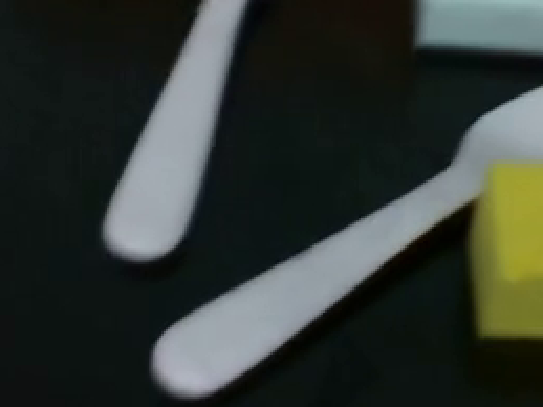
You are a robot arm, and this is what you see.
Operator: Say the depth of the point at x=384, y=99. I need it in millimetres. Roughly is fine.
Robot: 395 millimeters
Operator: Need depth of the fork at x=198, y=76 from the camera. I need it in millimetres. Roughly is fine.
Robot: 394 millimeters
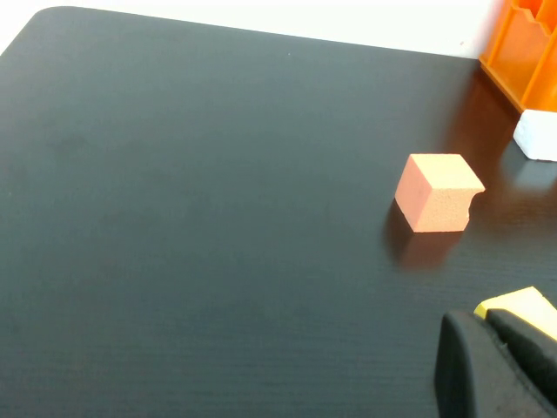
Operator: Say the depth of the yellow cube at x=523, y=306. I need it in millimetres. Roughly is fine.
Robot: 255 millimeters
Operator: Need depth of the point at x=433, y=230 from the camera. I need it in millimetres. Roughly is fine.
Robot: 349 millimeters
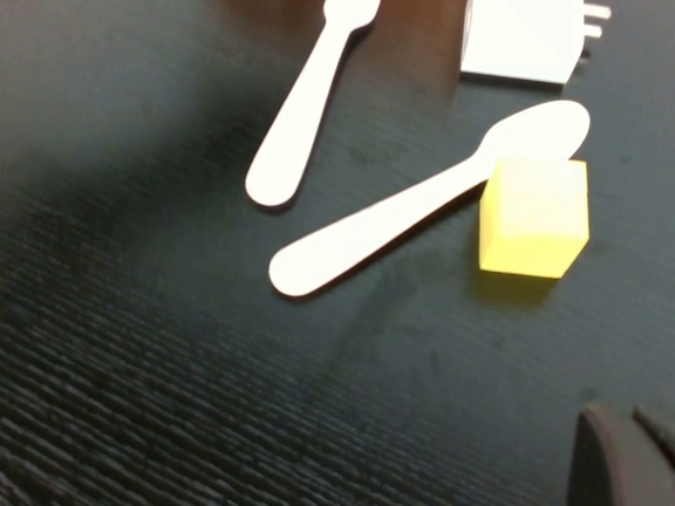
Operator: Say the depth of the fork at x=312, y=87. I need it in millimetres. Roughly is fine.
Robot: 339 millimeters
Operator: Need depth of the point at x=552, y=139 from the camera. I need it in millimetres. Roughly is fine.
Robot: 331 millimeters
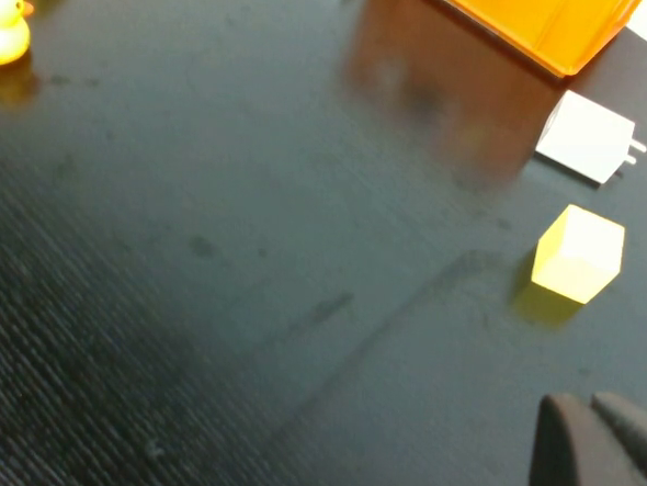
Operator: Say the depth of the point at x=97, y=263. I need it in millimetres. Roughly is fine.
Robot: 334 millimeters
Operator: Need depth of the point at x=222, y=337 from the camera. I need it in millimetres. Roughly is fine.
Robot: 327 millimeters
